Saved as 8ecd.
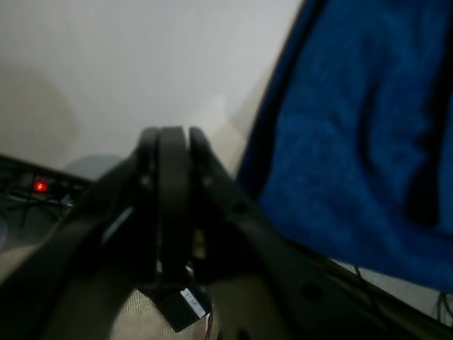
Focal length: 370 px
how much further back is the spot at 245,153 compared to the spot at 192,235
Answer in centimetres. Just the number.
6.5
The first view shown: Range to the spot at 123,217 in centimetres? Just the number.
8.0
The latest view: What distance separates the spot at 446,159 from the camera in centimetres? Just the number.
17.9
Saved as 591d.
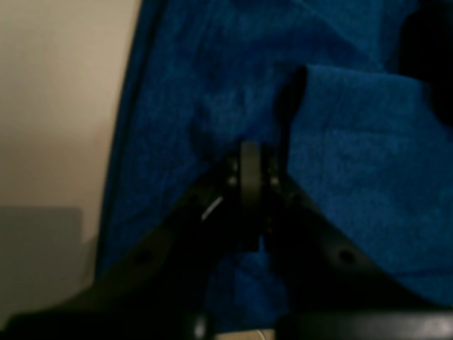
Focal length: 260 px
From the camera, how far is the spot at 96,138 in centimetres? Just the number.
10.1
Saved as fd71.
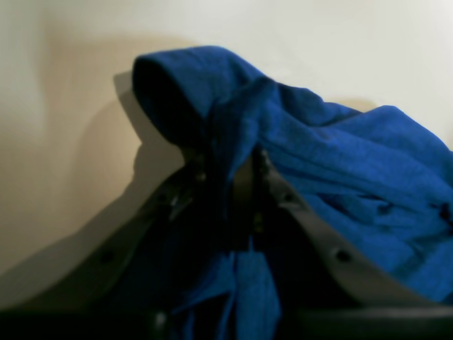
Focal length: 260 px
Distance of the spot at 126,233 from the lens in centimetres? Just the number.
7.0
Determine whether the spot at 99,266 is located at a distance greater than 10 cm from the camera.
no
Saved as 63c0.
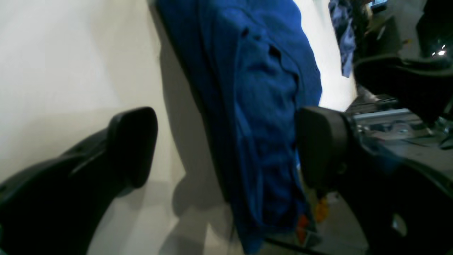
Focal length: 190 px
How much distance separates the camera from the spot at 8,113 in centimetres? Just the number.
7.2
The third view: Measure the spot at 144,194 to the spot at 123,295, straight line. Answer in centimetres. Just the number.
6.5
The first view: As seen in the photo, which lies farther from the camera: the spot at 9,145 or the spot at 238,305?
spot at 9,145
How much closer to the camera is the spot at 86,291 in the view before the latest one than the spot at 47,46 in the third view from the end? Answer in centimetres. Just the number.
4.2
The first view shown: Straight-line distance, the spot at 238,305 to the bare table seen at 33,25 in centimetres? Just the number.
12.8
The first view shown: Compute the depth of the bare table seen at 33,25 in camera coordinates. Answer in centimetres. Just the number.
13.5
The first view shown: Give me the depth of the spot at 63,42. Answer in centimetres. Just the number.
13.8
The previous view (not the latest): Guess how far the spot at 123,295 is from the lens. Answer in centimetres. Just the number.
5.7
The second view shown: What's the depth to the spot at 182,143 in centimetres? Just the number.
11.1
